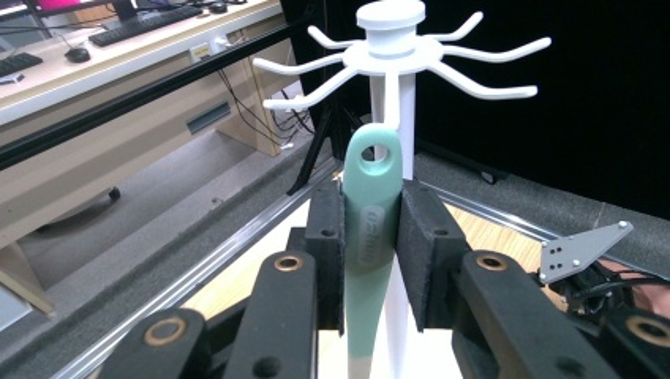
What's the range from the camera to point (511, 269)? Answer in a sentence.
The camera sees point (511, 269) at a depth of 6.8 cm.
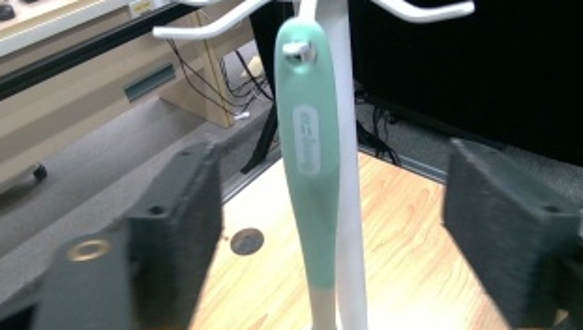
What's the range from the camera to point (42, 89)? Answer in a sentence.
The camera sees point (42, 89) at a depth of 126.2 cm.
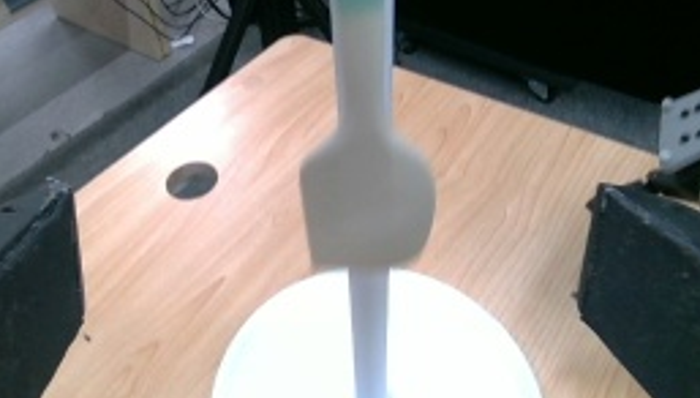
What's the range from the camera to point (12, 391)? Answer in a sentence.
The camera sees point (12, 391) at a depth of 7.2 cm.
